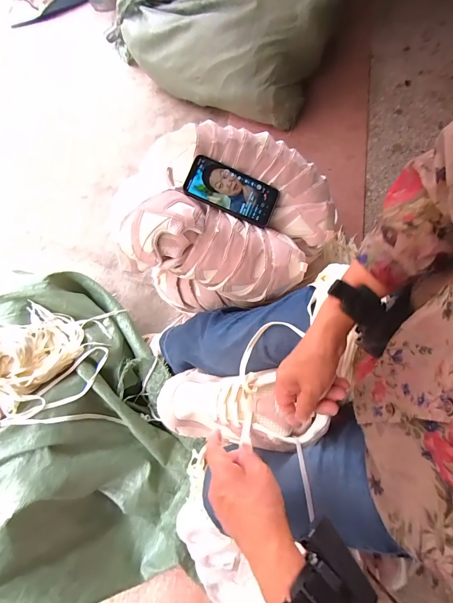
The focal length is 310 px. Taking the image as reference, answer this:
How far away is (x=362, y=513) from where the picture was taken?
0.378 meters

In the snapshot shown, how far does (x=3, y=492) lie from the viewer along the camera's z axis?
63.1 cm

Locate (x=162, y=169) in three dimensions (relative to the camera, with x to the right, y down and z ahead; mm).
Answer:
(-144, -304, 689)

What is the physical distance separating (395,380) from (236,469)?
19.0 centimetres

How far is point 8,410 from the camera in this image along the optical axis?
648mm

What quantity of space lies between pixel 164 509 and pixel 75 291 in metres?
0.565

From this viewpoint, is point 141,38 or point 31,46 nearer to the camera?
point 141,38

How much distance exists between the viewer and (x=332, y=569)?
0.291m

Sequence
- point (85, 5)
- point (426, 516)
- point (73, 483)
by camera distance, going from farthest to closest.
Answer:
point (85, 5), point (73, 483), point (426, 516)

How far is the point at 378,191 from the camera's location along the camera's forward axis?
938 mm

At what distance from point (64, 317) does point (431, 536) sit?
0.766 meters

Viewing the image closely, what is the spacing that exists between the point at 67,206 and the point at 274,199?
0.887 metres

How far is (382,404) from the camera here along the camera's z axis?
35.2 cm

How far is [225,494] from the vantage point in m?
0.322

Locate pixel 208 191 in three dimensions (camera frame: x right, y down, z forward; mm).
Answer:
(-31, -200, 540)

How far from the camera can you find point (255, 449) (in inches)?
17.35

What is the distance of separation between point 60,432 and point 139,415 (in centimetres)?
15.6

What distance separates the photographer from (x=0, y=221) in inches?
44.95

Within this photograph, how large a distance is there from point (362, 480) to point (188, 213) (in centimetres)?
43.8

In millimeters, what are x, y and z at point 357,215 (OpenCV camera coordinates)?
(432, -289, 968)

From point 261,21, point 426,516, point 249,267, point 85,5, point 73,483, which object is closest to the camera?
point 426,516

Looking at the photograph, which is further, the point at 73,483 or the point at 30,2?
the point at 30,2

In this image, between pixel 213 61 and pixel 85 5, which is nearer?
pixel 213 61
